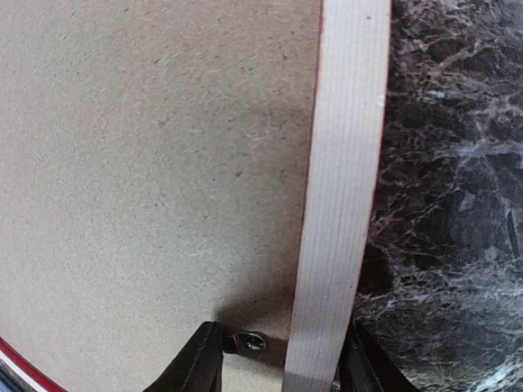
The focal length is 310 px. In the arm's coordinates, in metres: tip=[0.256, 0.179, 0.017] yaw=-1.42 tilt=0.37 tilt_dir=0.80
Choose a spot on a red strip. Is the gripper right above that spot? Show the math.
Red strip: pixel (49, 383)
Going straight down, the gripper lands at: (283, 330)
Offset right in the picture: about -0.173 m
Offset up in the picture: about -0.102 m
Picture right, in the arm's axes = (cos(yaw), sin(yaw)) = (cos(-1.42), sin(-1.42)) = (0.150, -0.989)
Picture up, in the arm's axes = (-sin(yaw), cos(yaw)) = (0.989, 0.150)
Move = offset right * picture right + offset up * picture up = -0.173 * (0.150, -0.989) + (-0.102) * (0.989, 0.150) = (-0.127, 0.156) m
Goal = tip + move = (0.256, 0.179) + (-0.127, 0.156) = (0.129, 0.335) m
Length of the move = sqrt((-0.127)^2 + 0.156^2) = 0.201 m
Lined up (within 0.02 m)? 0.201 >= 0.02, so no
